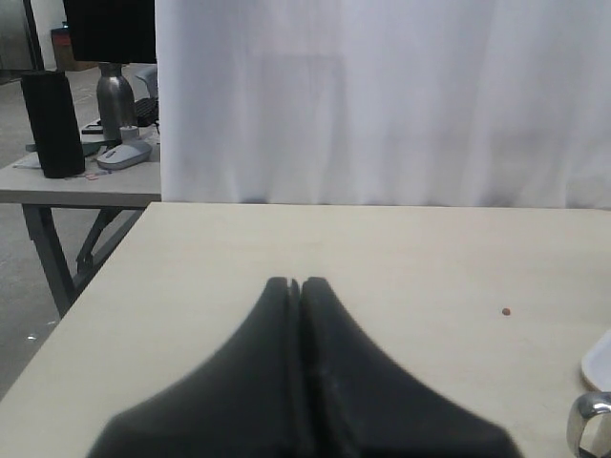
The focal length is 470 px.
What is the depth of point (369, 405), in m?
0.060
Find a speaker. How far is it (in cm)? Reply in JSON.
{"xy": [48, 94], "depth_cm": 82.0}
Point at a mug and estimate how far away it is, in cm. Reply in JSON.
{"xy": [593, 405], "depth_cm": 30.4}
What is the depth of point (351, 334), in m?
0.086
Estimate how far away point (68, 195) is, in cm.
83.3
